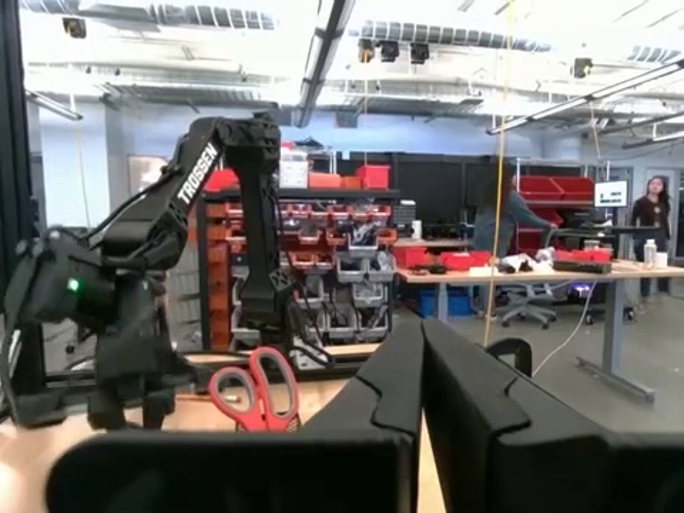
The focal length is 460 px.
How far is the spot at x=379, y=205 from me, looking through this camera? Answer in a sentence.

The camera depth at the spot at x=379, y=205 is 7.6 ft.

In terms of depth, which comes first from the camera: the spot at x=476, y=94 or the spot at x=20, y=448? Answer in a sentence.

Between the spot at x=476, y=94 and the spot at x=20, y=448, the one closer to the camera is the spot at x=20, y=448.

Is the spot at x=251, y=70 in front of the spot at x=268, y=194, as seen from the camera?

No

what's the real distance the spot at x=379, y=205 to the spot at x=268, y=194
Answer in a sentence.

Measured point to point, the spot at x=379, y=205 and the spot at x=268, y=194 are 5.4 ft apart.

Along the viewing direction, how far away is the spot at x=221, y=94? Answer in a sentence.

The estimated depth of the spot at x=221, y=94 from the camera is 15.9 ft.

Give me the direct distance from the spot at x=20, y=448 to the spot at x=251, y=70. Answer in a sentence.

The estimated distance from the spot at x=251, y=70 to the spot at x=20, y=448 is 14.5 ft.

